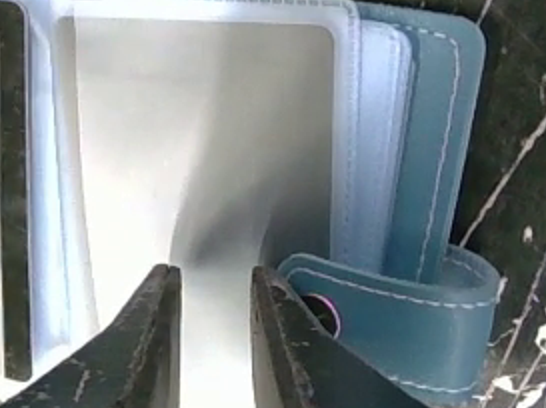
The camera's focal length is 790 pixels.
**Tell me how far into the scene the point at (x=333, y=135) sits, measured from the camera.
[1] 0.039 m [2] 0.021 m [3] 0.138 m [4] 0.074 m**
3

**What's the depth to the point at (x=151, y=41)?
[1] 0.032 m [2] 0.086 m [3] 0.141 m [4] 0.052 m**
3

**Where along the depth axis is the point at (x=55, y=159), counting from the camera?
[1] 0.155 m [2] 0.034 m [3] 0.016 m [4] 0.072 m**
1

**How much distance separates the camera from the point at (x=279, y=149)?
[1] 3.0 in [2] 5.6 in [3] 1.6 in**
2

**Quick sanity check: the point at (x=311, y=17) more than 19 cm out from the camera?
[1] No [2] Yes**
1

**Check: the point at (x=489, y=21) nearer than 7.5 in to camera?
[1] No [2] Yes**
2

